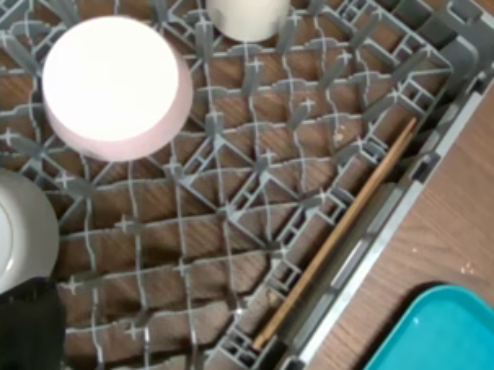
The pink cup at (116,75) is roughly eleven centimetres across.
